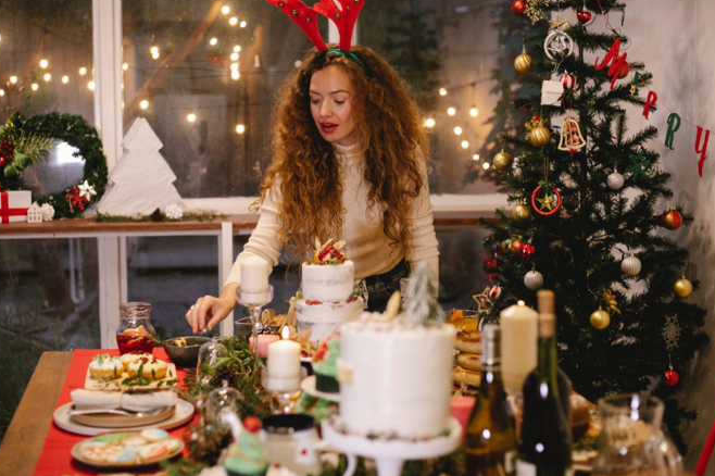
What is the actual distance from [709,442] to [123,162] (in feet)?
8.94

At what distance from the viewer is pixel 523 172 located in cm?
272

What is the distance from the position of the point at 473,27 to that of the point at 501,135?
127cm

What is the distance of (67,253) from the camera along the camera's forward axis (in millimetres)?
3781

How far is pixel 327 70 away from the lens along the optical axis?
2319 millimetres

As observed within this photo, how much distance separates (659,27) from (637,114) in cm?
39

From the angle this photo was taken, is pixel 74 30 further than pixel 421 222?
Yes

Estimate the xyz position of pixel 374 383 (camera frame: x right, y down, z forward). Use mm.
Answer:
(22, 193, 984)

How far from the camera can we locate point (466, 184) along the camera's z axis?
13.0 ft

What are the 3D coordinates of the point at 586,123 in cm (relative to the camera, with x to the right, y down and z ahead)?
(82, -41, 264)

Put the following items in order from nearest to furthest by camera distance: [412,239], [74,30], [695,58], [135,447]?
[135,447] < [412,239] < [695,58] < [74,30]

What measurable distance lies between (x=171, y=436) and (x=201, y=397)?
0.54 feet

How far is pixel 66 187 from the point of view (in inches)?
143

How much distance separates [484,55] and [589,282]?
5.50 ft

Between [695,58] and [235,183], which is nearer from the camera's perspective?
[695,58]

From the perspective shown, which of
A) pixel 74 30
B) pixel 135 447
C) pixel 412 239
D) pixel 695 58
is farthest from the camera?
pixel 74 30

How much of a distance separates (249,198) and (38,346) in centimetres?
131

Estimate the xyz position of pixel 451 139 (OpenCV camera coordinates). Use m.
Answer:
(0.50, -0.52, 3.91)

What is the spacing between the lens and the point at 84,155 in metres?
3.51

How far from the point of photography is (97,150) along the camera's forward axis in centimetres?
350

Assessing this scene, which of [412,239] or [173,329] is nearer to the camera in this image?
[412,239]

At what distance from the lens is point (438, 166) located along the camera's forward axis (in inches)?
155

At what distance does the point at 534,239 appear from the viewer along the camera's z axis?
107 inches
